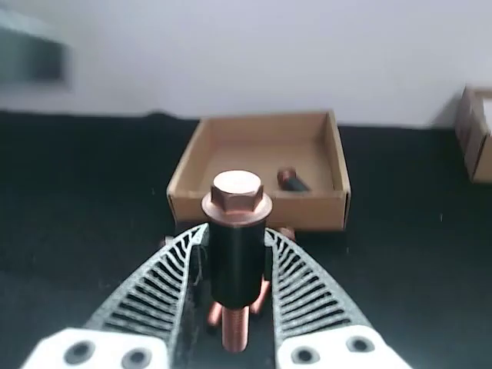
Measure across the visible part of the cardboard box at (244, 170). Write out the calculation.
Physical size ≈ 16.2 cm
Opposite edges: (175, 170), (347, 170)
Apparent size = 347 - 175 = 172 px
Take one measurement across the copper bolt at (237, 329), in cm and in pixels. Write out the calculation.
Physical size ≈ 1.0 cm
Opposite edges: (222, 329), (247, 329)
Apparent size = 247 - 222 = 25 px
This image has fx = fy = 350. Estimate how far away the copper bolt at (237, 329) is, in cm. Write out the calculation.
Distance from the camera = focal length × physical size / apparent size = 350 × 1.0 / 25 = 14.0 cm
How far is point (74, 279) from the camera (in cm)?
30.7
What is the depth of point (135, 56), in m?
0.48
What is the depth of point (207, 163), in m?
0.42
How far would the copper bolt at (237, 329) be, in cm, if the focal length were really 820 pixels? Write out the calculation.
Distance from the camera = focal length × physical size / apparent size = 820 × 1.0 / 25 = 32.8 cm
